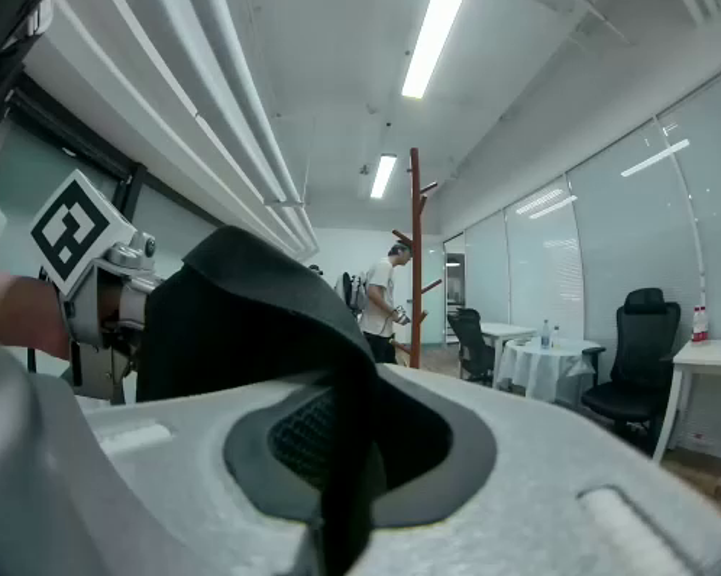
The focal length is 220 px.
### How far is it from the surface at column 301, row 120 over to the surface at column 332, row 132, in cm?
47.1 cm

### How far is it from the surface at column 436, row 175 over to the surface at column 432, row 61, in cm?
295.1 cm

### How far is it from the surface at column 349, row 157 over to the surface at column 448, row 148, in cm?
165.6 cm

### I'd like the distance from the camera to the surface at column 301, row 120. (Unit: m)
2.362 m

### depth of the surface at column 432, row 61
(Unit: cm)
109.4 cm

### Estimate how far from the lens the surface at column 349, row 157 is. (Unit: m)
3.244 m

